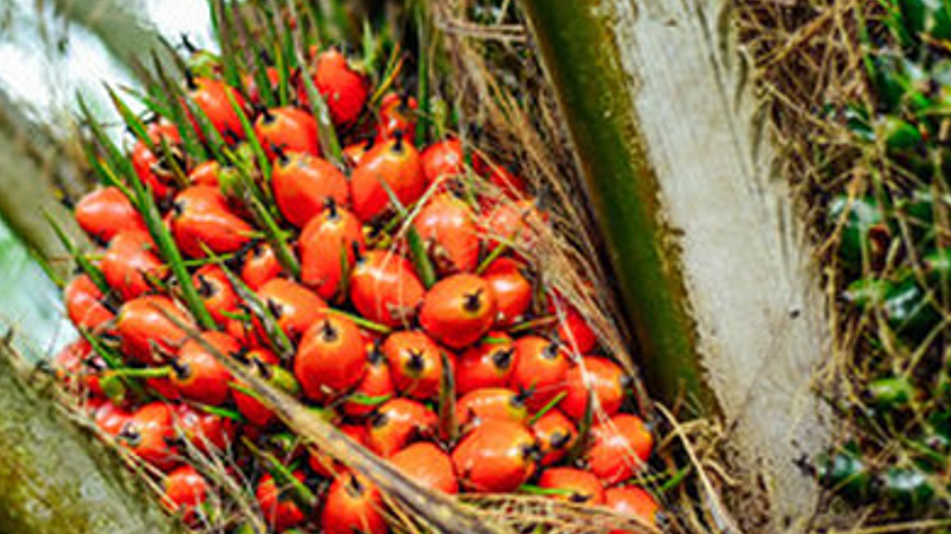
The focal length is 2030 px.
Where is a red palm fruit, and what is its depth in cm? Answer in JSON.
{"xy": [330, 252], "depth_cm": 87.7}
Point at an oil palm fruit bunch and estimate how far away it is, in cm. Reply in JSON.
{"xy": [401, 374], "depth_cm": 85.7}
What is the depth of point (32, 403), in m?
0.795
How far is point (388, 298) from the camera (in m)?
0.870
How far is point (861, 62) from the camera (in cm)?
81.0
